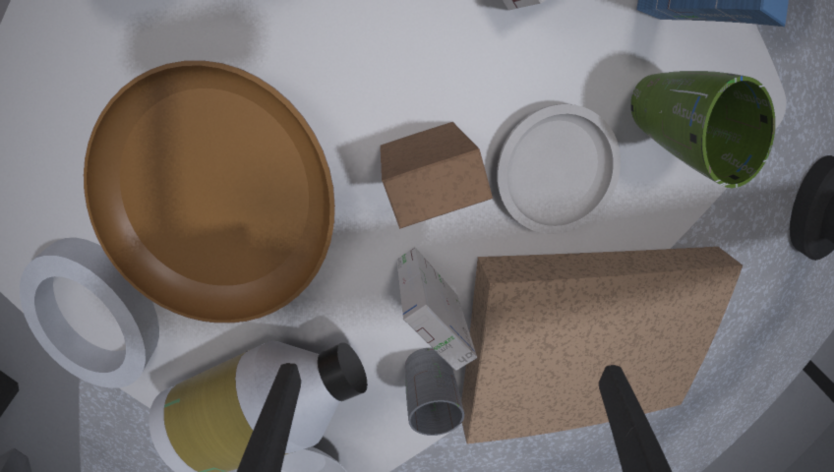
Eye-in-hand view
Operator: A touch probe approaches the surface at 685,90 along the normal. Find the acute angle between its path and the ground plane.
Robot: Approx. 4 degrees.
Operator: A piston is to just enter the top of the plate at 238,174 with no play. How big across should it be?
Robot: Approx. 0.135m.
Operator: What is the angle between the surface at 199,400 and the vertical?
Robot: Approx. 25 degrees.
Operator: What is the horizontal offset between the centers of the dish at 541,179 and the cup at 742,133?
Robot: Approx. 0.071m.
